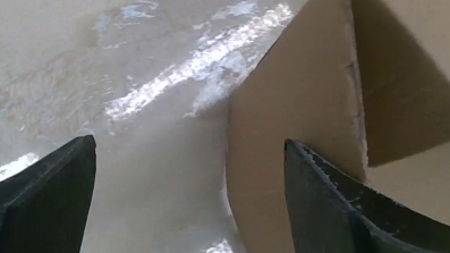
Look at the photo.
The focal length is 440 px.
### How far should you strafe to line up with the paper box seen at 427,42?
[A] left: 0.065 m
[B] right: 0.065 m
B

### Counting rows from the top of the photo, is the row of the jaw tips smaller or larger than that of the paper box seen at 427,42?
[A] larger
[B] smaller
A

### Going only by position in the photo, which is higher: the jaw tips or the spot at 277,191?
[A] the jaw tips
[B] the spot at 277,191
A

